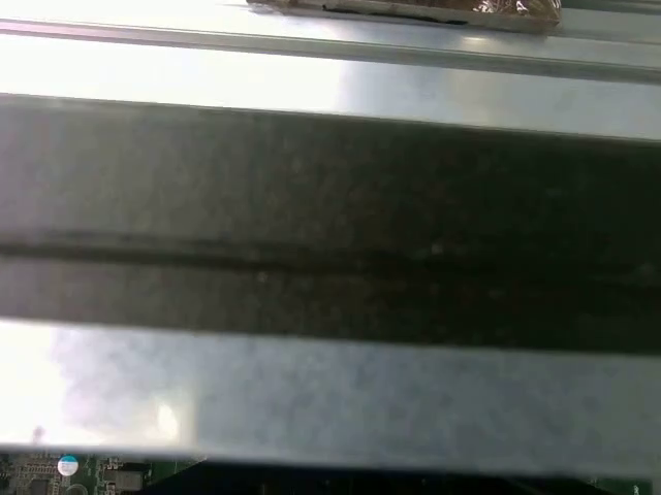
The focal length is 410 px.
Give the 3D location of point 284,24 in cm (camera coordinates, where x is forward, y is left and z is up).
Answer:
(20.7, 2.2, 11.6)

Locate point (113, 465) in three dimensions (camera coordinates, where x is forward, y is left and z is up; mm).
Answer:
(160, 85, -84)

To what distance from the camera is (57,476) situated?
0.159m

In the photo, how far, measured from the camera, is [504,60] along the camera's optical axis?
0.210m

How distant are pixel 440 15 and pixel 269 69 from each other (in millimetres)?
91

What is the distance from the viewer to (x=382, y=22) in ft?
0.688

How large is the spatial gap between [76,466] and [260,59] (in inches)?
7.72

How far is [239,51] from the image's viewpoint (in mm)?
206

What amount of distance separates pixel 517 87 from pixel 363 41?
0.083m

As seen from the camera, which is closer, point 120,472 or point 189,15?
point 120,472

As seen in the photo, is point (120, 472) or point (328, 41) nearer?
point (120, 472)

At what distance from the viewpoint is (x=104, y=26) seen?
20.3cm

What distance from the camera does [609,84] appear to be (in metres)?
0.212

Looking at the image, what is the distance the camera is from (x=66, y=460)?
0.500 feet

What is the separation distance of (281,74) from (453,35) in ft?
0.300

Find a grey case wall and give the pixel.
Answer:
(331, 393)

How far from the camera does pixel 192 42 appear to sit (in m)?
0.205
